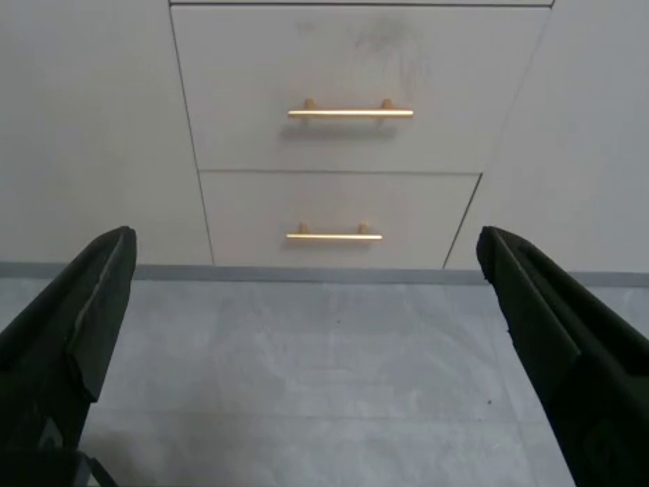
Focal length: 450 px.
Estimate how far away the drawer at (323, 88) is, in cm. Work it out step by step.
Physical size ≈ 40.3 cm
Edge pixels: (185, 87), (515, 90)
Size in pixels = √((515 − 185)² + (90 − 87)²) = 330 px
Depth = focal length × physical size / size in pixels = 450 × 40.3 / 330 = 55.0 cm
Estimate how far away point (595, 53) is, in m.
0.51
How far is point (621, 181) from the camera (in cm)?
66.1
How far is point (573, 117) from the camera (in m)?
0.58
